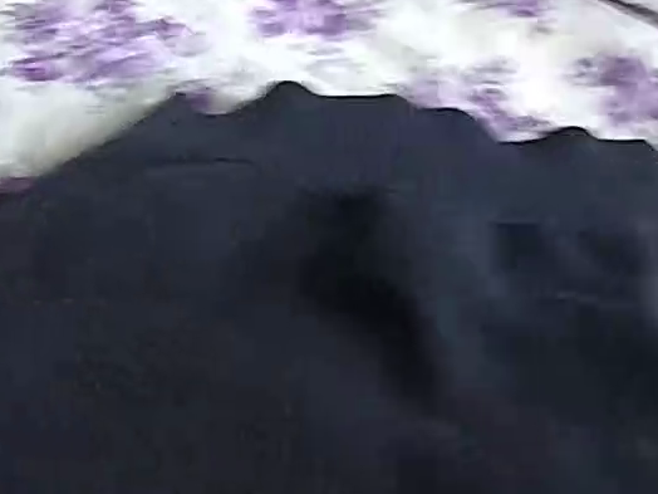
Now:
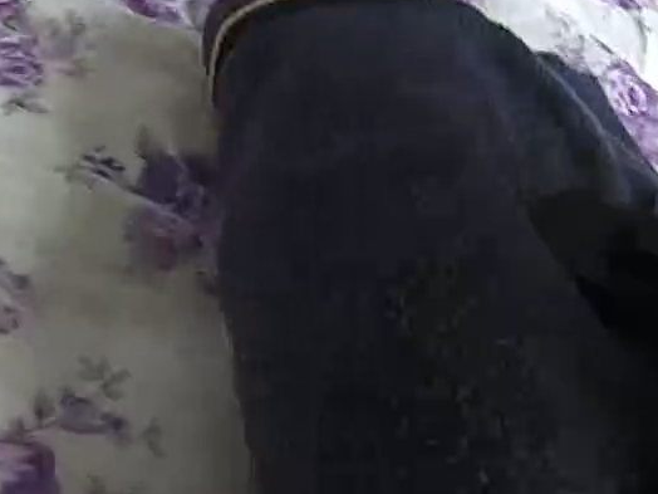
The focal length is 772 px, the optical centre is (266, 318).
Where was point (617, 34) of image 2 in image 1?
out of view
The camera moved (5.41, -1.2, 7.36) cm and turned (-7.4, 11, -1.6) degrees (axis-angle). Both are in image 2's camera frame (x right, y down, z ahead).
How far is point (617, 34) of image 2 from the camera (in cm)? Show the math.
Match in image 1: out of view, so can't triangulate
Estimated depth: about 27.9 cm
